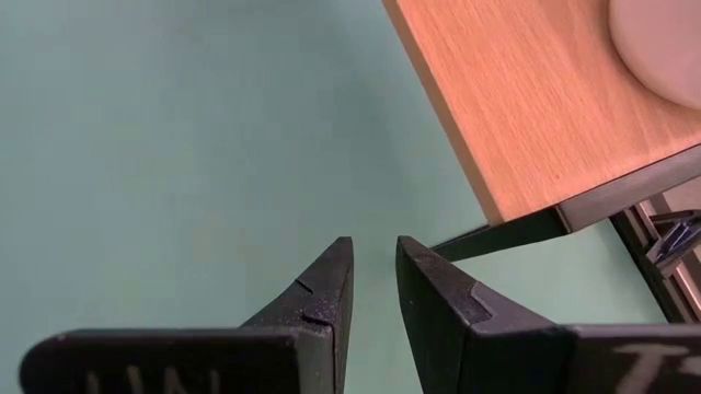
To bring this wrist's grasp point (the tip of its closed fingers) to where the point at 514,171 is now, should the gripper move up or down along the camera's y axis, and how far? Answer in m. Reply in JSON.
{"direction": "up", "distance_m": 0.031}

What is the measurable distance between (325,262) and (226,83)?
10.99 inches

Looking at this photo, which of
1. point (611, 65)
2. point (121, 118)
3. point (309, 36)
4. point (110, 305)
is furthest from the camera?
point (309, 36)

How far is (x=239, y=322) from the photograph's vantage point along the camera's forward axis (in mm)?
269

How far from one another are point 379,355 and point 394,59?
0.890ft

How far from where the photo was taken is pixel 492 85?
0.571 ft

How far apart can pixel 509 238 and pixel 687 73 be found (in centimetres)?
11.6

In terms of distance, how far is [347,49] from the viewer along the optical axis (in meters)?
0.34

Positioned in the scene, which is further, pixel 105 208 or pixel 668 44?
pixel 105 208

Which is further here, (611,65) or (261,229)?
(261,229)

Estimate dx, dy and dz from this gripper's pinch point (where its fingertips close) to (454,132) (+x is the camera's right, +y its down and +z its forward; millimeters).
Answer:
(39, -50, 59)

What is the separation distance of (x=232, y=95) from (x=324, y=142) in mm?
91

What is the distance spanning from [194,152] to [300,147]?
8.9 centimetres

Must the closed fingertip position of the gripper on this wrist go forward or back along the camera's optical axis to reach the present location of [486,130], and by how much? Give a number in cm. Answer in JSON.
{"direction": "forward", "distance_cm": 5.7}

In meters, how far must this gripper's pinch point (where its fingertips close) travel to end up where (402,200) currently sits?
0.21

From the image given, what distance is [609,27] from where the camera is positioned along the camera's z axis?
18.8cm

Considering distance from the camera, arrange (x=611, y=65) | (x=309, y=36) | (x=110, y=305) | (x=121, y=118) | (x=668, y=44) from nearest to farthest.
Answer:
(x=668, y=44) < (x=611, y=65) < (x=110, y=305) < (x=121, y=118) < (x=309, y=36)

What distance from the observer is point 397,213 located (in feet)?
1.02

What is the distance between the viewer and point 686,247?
0.32 m

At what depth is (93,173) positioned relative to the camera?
0.28 metres

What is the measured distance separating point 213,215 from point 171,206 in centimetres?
3.3

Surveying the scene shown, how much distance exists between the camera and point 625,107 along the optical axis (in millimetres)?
181

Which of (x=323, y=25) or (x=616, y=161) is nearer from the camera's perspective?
(x=616, y=161)

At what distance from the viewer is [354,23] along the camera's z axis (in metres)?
0.35

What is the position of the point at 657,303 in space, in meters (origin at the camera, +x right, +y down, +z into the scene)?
(0.287, 0.098, 0.326)

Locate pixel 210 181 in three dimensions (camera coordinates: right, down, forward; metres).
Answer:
(-0.114, -0.014, 0.292)

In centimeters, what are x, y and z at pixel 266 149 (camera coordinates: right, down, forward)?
(-7.1, -4.2, 30.6)
